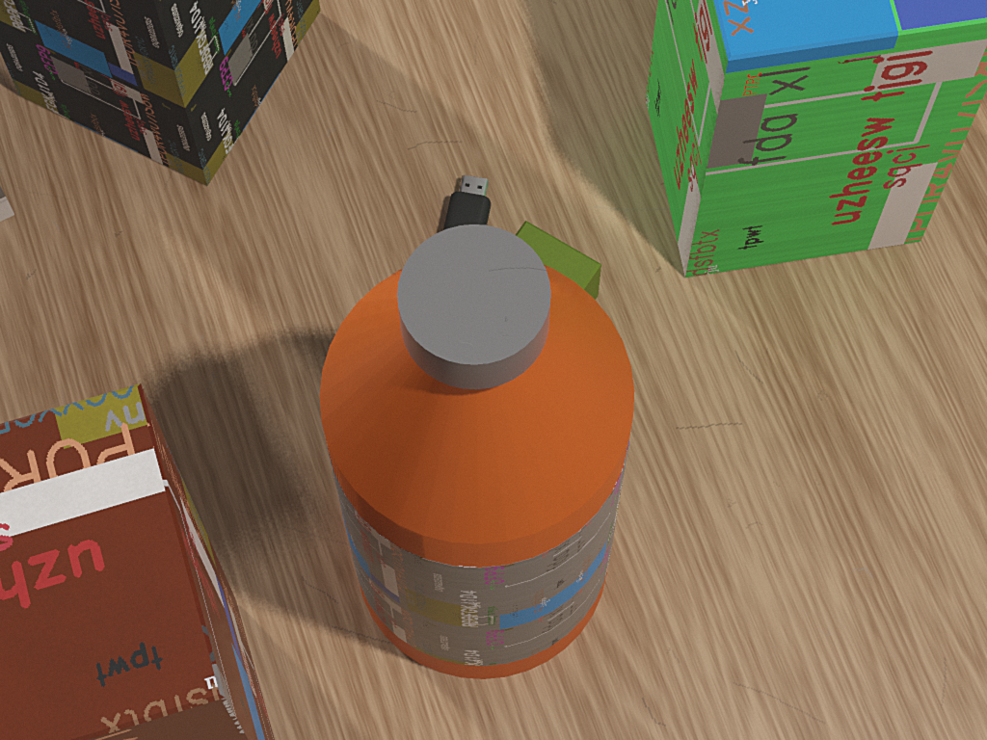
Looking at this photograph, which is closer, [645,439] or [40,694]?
[40,694]

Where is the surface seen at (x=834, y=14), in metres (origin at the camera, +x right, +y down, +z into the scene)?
(0.080, -0.084, 0.485)

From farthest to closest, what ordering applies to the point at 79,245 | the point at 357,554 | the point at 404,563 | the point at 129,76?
the point at 79,245 → the point at 129,76 → the point at 357,554 → the point at 404,563

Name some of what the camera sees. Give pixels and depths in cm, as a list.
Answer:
- bottle (478,452): 42.3 cm

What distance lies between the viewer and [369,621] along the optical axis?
1.827 feet

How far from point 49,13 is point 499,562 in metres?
0.208

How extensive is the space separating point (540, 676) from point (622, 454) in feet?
0.403

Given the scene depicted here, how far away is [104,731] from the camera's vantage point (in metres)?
0.384

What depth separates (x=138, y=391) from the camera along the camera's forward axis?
0.409 meters

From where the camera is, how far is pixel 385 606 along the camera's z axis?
0.520 m

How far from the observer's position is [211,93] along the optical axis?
576mm

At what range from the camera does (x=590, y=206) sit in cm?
60.4

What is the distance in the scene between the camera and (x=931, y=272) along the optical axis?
59.5 centimetres

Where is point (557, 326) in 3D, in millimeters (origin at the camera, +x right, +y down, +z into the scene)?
(13, -9, 427)

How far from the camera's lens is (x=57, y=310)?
0.592 m

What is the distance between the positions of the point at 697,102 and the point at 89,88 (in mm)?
176

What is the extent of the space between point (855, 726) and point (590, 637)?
0.243 feet

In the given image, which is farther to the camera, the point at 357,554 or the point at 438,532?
the point at 357,554
